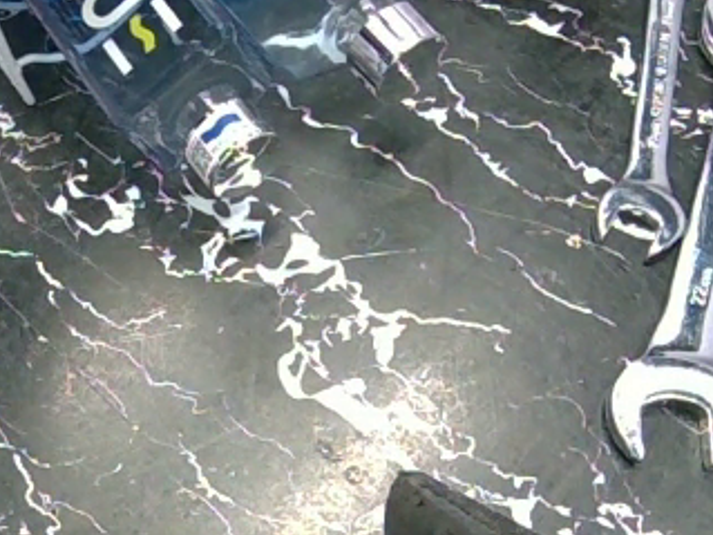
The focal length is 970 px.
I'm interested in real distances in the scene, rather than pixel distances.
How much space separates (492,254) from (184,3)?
0.160 m

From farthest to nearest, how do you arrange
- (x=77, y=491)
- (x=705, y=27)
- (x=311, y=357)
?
(x=705, y=27) > (x=311, y=357) > (x=77, y=491)

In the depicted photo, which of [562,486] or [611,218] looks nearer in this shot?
[562,486]

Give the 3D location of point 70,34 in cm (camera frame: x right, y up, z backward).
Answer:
(-11.6, 9.6, -39.1)

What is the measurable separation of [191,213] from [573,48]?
18.3 cm

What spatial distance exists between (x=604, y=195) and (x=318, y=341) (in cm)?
13.2

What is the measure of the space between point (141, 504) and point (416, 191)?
6.98 inches

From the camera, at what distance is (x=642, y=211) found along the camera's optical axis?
0.432 metres

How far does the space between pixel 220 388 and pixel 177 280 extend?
5.3 cm

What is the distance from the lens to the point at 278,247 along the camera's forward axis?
42.3 centimetres

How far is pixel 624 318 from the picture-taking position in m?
0.412

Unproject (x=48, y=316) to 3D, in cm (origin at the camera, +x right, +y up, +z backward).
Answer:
(-13.2, -2.0, -40.4)

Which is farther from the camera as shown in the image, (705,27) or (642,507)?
(705,27)

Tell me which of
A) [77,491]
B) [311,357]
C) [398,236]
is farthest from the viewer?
[398,236]

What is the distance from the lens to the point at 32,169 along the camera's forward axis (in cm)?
43.8

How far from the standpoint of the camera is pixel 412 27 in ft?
1.331

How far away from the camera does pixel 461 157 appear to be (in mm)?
445

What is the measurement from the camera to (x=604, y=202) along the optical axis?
43.4 cm

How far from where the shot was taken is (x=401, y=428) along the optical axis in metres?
0.387

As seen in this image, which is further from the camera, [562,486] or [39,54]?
[39,54]

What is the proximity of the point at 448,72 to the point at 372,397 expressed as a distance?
6.23 inches

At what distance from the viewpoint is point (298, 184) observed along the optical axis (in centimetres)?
43.7

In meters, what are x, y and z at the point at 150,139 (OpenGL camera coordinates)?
(-0.082, 0.051, -0.387)
